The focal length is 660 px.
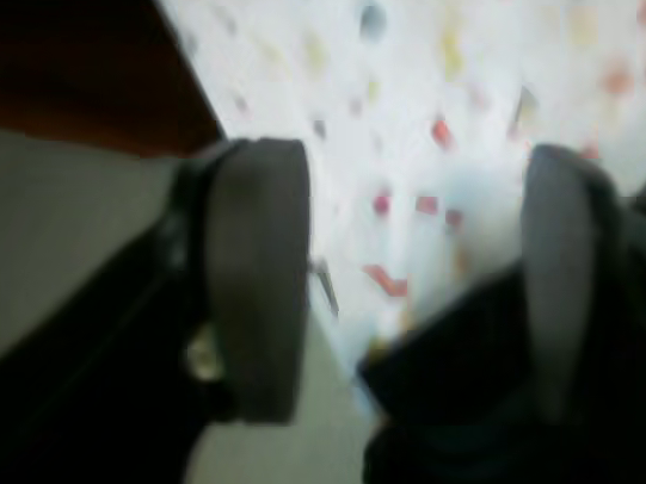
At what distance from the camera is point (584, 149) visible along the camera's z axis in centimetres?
21.5

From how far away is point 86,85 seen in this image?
0.86 m

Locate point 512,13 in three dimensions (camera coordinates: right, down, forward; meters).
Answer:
(0.068, -0.081, 0.226)

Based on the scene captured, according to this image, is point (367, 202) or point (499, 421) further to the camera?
point (367, 202)

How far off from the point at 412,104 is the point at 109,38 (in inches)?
27.57

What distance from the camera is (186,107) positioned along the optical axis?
0.97m

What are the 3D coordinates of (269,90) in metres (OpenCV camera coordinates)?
(-0.021, -0.065, 0.284)

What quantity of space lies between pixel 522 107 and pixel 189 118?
81.2 centimetres

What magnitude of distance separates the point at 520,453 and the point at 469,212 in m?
0.09

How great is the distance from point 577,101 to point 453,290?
81 mm

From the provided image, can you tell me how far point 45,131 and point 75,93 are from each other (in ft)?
0.30

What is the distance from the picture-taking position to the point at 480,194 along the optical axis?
0.24 m

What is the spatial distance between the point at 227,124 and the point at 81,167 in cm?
125.3

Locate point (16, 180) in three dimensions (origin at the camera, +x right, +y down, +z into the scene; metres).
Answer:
(-0.681, -0.139, 1.579)

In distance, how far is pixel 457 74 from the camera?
239mm

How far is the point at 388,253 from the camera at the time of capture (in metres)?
0.26

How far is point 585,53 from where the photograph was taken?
0.21 meters

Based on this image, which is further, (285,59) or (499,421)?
(285,59)

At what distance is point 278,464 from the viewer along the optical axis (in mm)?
1141

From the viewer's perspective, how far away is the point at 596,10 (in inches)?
8.28
